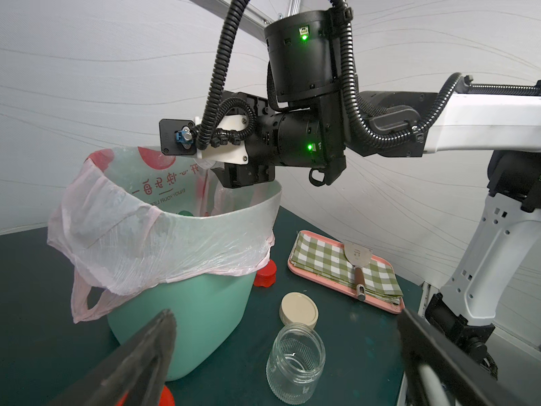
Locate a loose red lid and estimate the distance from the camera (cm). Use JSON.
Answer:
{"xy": [265, 275], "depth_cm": 50.7}

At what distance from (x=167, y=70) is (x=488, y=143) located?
0.66 m

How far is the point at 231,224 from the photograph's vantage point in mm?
244

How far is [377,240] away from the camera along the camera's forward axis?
2.468 ft

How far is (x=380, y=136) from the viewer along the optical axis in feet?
0.61

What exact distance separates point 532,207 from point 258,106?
375 mm

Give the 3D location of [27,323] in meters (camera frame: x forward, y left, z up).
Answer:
(0.361, 0.353, -0.164)

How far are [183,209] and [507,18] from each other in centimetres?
79.9

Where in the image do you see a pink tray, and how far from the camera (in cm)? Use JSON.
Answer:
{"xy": [380, 304], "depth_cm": 53.8}

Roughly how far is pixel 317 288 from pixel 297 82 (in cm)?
47.9

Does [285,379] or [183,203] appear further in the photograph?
[183,203]

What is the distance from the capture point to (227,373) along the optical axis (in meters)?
0.36

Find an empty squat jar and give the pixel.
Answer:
[295, 362]

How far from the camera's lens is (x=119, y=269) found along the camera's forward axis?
0.23 meters

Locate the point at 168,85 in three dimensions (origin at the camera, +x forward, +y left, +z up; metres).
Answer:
(0.606, 0.264, 0.289)

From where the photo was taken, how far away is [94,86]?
1.639 ft

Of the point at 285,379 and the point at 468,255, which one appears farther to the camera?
the point at 468,255

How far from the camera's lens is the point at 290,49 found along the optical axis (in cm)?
18.2

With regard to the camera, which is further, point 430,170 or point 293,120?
point 430,170

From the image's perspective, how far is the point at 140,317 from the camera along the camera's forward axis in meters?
0.28
